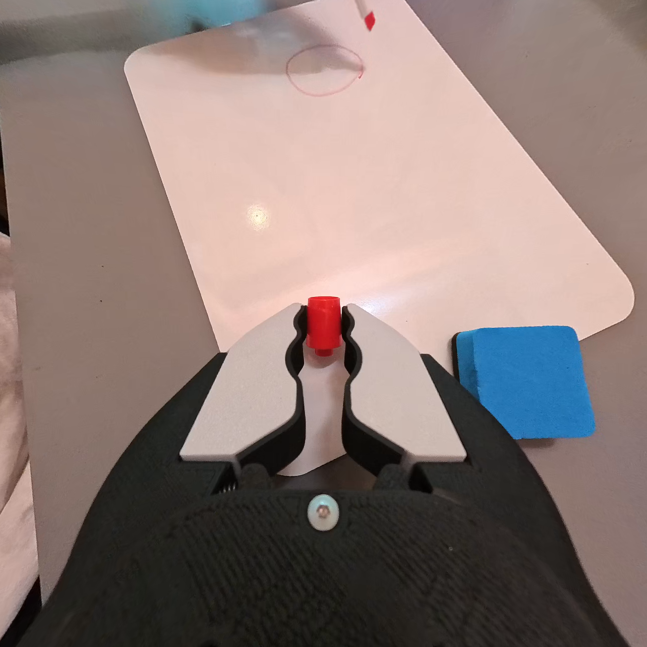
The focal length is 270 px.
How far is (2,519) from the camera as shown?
173 millimetres

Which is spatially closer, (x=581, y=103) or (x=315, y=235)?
(x=315, y=235)

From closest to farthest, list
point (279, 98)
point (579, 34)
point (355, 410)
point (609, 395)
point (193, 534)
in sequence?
1. point (193, 534)
2. point (355, 410)
3. point (609, 395)
4. point (279, 98)
5. point (579, 34)

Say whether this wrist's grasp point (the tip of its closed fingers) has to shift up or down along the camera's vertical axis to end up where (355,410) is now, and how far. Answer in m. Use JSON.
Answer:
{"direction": "down", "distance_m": 0.031}

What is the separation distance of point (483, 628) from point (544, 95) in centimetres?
30.0

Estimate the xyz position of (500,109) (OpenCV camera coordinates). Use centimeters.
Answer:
(12.7, -15.5, 19.6)

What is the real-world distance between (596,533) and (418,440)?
0.448 ft

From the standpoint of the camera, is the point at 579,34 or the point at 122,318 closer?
the point at 122,318

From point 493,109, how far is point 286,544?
0.28 meters

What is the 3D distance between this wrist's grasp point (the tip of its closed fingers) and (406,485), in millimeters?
98

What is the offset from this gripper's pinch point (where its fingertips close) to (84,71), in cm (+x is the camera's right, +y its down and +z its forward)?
(-18.0, -18.1, 5.9)

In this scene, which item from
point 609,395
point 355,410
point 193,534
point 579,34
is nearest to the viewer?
point 193,534

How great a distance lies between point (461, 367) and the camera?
0.437 ft

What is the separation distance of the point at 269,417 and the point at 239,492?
0.02m

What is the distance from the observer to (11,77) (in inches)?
7.96

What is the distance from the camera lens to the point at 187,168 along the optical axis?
0.18 metres

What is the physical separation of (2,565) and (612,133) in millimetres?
491

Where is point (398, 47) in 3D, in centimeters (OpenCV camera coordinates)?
(5.9, -21.5, 21.2)

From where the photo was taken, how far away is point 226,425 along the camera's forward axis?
70mm

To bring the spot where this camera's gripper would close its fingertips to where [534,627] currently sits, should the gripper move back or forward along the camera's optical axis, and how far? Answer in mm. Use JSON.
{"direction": "back", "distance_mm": 107}

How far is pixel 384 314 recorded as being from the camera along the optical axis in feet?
0.50

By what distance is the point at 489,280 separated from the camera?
0.16m

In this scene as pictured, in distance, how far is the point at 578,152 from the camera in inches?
7.29

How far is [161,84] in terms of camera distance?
200mm

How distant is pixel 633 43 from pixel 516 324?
0.27 metres

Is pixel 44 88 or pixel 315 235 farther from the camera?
pixel 44 88

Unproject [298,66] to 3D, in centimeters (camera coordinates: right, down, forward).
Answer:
(-1.9, -19.4, 20.5)
